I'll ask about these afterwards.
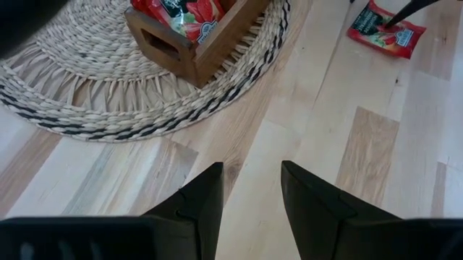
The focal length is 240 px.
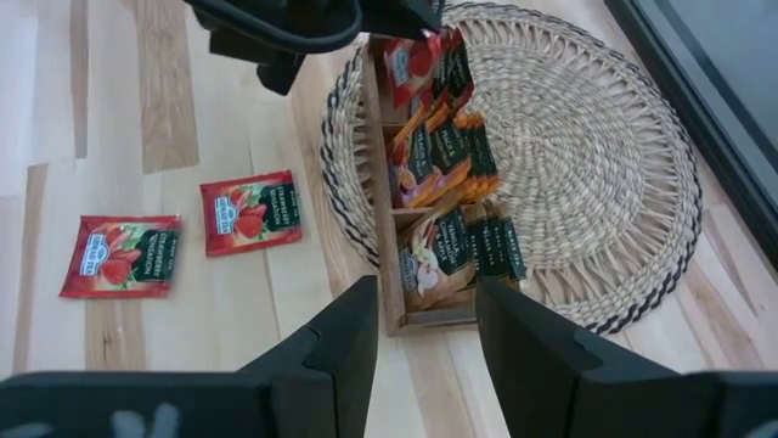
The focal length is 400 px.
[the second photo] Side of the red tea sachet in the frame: left.
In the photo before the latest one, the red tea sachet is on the right.
